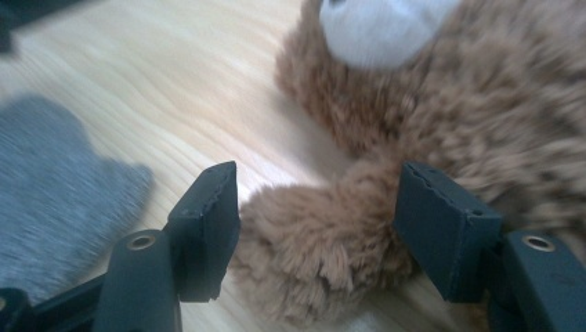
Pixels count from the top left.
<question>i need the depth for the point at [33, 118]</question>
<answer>About 8.0 inches from the camera.</answer>
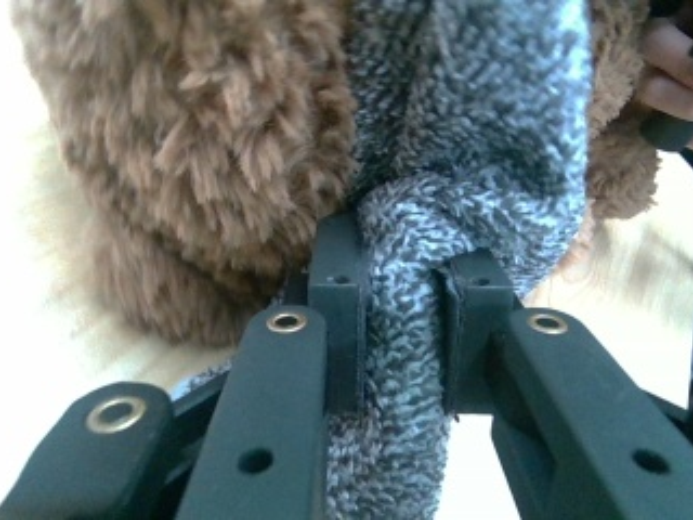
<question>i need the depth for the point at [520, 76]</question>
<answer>About 3.2 inches from the camera.</answer>
